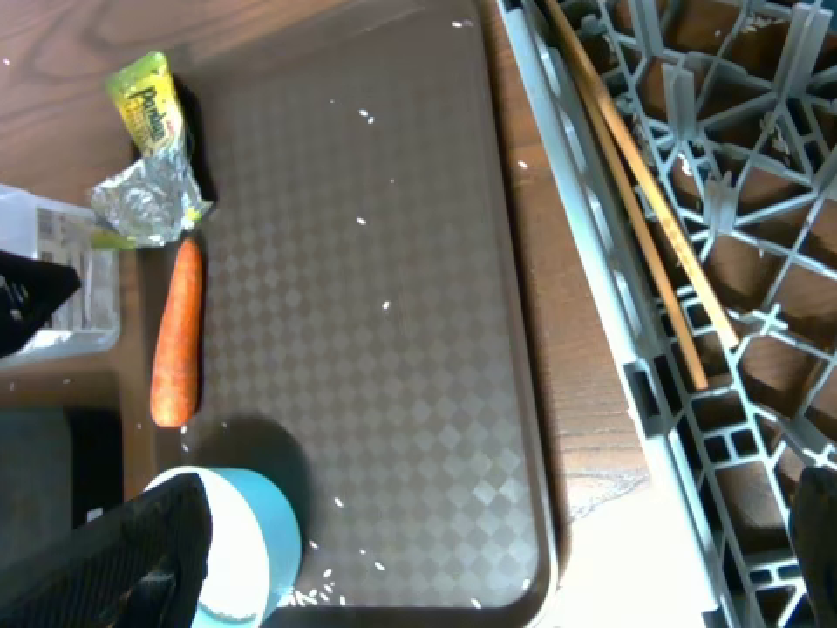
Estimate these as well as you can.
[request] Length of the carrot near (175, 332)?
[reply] I make the carrot near (175, 332) about 0.136 m.
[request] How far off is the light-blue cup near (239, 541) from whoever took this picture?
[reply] Its depth is about 0.372 m.
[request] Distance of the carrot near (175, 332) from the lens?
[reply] Looks like 0.405 m.
